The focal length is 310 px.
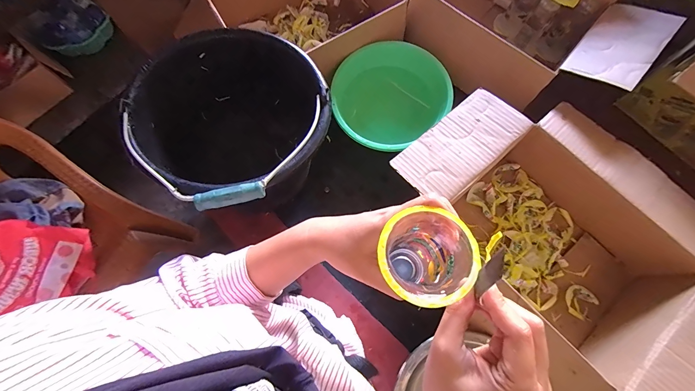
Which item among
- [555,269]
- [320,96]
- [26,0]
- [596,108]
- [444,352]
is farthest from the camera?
[26,0]

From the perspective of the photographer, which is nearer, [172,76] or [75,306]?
[75,306]

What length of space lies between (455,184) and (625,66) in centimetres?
36.1

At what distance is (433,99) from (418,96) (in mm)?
29

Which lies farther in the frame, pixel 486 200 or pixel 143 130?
pixel 486 200

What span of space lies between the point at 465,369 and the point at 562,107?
1.791 ft

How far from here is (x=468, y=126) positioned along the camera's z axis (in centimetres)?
54.2

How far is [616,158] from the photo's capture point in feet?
1.715

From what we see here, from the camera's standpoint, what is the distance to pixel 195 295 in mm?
307

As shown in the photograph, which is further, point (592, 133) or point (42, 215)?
point (42, 215)

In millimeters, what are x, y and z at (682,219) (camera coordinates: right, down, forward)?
(531, 38, 491)

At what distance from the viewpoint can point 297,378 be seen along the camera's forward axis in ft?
0.690

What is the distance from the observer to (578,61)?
548 millimetres

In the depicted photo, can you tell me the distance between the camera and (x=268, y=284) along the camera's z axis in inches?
12.07

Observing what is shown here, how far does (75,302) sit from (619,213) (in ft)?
2.630

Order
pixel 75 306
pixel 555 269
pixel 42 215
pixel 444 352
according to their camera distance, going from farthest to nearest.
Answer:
pixel 42 215
pixel 555 269
pixel 75 306
pixel 444 352

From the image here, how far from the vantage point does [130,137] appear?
40.1 centimetres

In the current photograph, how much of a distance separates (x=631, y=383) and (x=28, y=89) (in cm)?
163.6

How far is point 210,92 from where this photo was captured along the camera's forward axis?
53.0 centimetres

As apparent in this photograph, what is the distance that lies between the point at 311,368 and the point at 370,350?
0.274 meters

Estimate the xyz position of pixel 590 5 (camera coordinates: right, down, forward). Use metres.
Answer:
(0.491, -0.383, 0.625)

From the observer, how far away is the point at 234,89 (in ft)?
1.823

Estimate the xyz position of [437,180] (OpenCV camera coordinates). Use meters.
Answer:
(0.148, -0.025, 0.509)
